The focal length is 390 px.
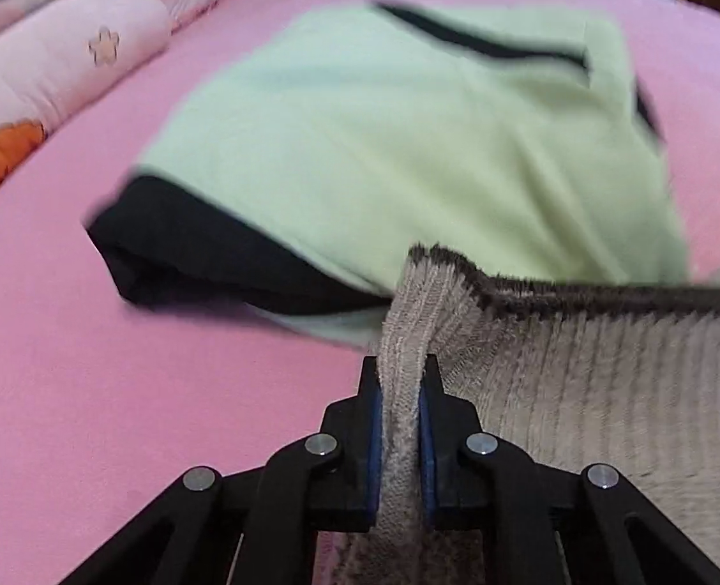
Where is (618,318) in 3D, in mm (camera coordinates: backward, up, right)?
(-115, -10, 89)

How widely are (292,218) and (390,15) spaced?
213 millimetres

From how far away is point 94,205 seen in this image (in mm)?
229

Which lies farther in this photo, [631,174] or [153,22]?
[153,22]

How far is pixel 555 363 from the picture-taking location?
0.385ft

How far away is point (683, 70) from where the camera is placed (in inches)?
10.09

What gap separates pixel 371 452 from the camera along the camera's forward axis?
0.258 ft

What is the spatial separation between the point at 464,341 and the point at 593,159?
79mm

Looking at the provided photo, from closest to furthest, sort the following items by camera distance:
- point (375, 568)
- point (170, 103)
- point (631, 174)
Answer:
point (375, 568), point (631, 174), point (170, 103)

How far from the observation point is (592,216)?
0.111 m

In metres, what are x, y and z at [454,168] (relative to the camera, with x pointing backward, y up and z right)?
(-0.135, 0.045, 0.034)

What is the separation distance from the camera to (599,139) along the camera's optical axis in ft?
0.385

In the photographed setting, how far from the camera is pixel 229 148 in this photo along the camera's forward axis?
0.157 metres

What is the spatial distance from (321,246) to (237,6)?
925 millimetres

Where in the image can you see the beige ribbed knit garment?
(680,399)

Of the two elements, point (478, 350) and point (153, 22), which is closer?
point (478, 350)

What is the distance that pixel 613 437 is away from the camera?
0.337ft

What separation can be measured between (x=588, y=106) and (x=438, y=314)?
109mm
